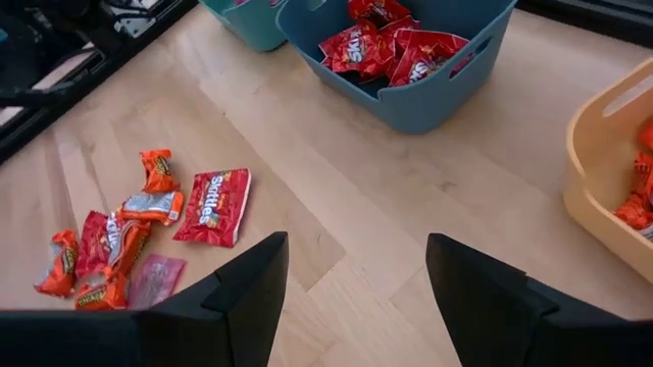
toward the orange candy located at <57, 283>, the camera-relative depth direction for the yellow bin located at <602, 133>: farther
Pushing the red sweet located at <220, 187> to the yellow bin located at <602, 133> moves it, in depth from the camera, closer
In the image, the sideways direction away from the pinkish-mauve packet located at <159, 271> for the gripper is right.
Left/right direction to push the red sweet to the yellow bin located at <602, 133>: right.
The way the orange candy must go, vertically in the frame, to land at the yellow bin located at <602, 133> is up.
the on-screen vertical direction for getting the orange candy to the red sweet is up
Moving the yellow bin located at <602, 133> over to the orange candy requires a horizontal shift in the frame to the left.
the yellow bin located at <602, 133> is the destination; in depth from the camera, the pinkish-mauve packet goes closer
